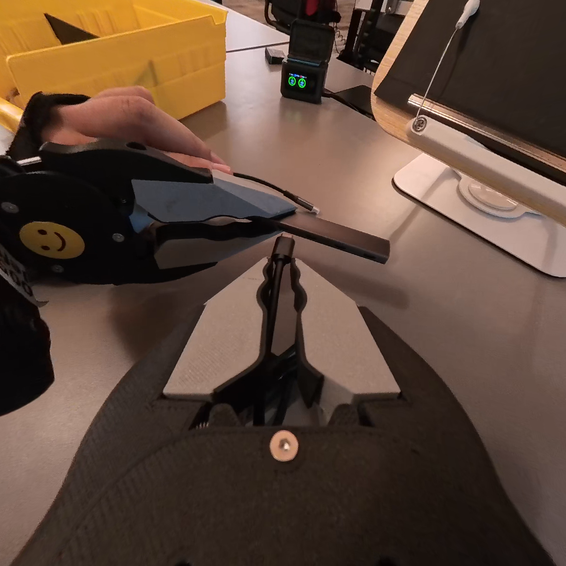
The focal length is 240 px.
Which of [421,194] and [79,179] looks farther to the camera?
[421,194]

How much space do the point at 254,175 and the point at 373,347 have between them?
290 mm

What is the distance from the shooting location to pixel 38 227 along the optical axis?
12.1 centimetres

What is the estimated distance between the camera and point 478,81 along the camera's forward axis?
204mm

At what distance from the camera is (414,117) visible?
234mm

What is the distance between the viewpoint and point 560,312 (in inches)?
9.22

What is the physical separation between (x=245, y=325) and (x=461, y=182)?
15.12 inches

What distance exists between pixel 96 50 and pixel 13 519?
0.376 metres

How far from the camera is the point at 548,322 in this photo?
227 mm

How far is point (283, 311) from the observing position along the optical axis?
0.210 metres

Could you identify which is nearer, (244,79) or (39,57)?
(39,57)

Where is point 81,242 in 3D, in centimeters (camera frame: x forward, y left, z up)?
(13.3, 11.3, 2.3)

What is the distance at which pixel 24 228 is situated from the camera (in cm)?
12.0

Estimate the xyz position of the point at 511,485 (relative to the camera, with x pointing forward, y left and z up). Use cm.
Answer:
(15.6, -15.0, -13.3)

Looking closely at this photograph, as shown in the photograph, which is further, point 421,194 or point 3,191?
point 421,194

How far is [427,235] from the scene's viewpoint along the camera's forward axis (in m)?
0.277

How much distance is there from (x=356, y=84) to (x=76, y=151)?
1.954 ft
